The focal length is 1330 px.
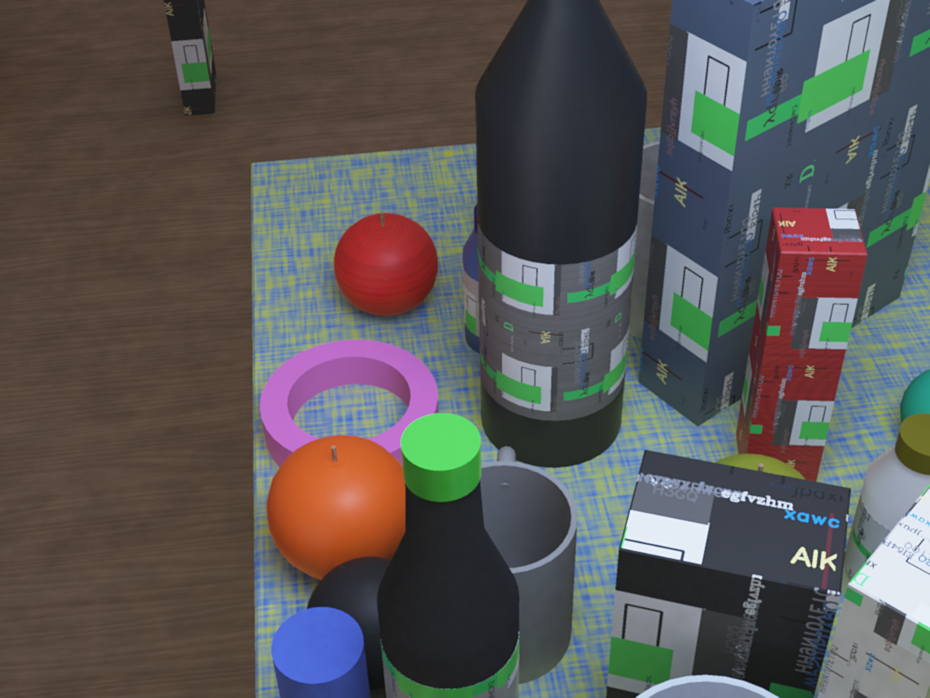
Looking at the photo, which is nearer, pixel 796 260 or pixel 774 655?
pixel 774 655

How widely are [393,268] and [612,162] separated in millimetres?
239

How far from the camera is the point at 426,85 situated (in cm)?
235.5

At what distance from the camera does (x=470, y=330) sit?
0.874 m

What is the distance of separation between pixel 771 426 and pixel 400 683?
0.973 feet

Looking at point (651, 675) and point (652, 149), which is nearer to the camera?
point (651, 675)

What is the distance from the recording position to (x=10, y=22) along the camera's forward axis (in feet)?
8.415

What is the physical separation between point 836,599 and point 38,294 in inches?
63.61

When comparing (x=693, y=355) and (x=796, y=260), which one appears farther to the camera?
(x=693, y=355)

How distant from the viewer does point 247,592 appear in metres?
1.519

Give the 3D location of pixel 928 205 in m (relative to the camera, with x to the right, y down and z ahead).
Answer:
(0.347, -0.107, 0.994)

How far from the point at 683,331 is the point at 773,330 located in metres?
0.090

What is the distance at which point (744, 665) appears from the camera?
57.0 cm

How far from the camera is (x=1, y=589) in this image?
1.531 metres

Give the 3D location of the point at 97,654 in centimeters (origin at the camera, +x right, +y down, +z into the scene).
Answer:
(-40.4, 33.5, 146.0)

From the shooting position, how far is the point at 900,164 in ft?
2.667

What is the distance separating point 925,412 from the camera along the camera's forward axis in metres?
0.772
